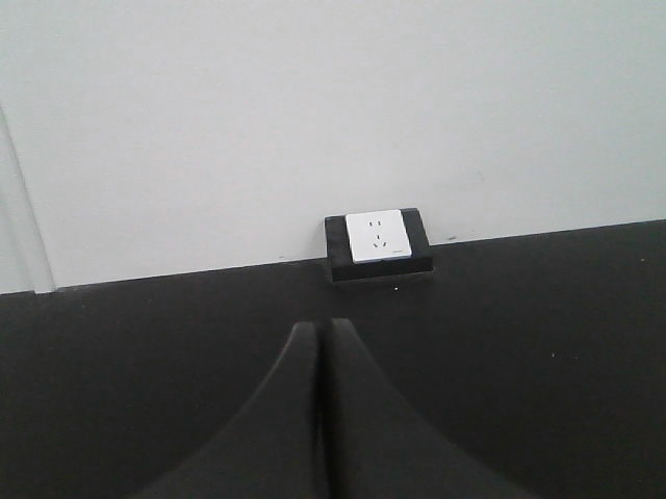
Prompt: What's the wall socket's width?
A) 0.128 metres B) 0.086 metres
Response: B) 0.086 metres

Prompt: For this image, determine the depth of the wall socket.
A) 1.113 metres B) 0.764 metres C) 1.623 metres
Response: B) 0.764 metres

